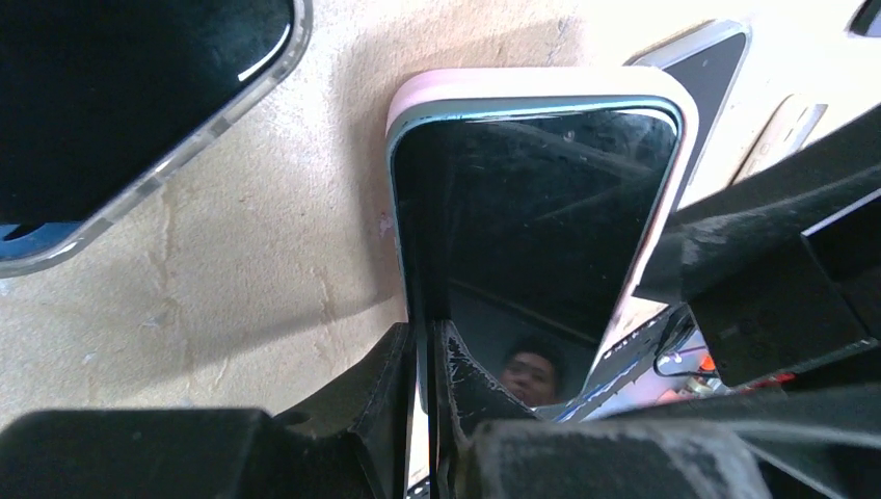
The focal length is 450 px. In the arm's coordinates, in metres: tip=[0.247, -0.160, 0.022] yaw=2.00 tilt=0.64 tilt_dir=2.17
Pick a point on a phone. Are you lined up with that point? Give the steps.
Phone: at (133, 77)
Spot straight below the gripper: (395, 296)
Gap right in the picture ≈ -0.048 m
Gap up in the picture ≈ 0.091 m
Picture right, in the arm's axes = (cos(yaw), sin(yaw)) = (cos(2.00), sin(2.00)) = (-0.416, 0.909)
Picture up, in the arm's axes = (-sin(yaw), cos(yaw)) = (-0.909, -0.416)
Move = gap right × picture right + gap up × picture up = -0.048 × (-0.416, 0.909) + 0.091 × (-0.909, -0.416) = (-0.063, -0.081) m
New position = tip + move = (0.247, -0.160) + (-0.063, -0.081) = (0.184, -0.241) m
Length of the move = √((-0.063)² + (-0.081)²) = 0.103 m
Lined up (within 0.02 m)? 0.103 ≥ 0.02, so no
